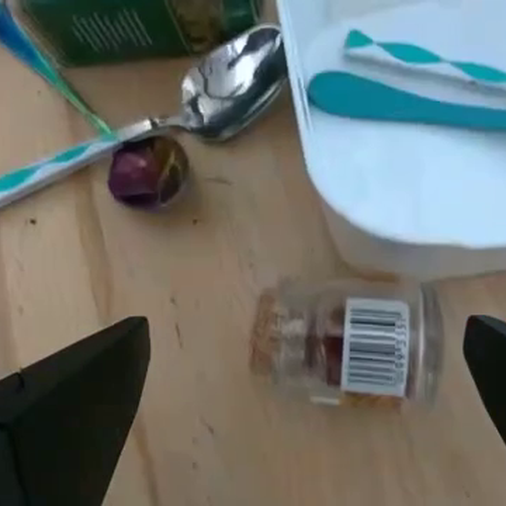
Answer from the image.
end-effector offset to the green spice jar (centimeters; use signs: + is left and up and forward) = 8.4, 7.8, 12.5
